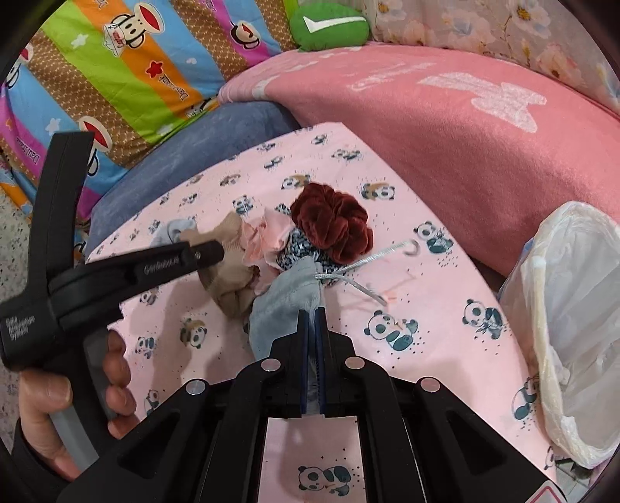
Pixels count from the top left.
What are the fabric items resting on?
They are resting on a pale pink surface printed with pandas.
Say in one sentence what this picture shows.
A black gripper reaches toward a small pile of soft fabric items on a panda-print surface, while a hand holds a similar black device on the left.
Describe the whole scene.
A grey-blue cloth pouch and several bunched fabric pieces in dark red, pink and beige sit together on a pink panda-print surface, with black gripper jaws in front of them. A hand at the left holds another black gripper-like device. Behind are a pink blanket and a colorful cartoon-print fabric, and a bin with a white liner stands at the right.
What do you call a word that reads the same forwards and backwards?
A palindrome
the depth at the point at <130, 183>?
approximately 56.6 cm
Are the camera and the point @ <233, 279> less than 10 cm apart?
no
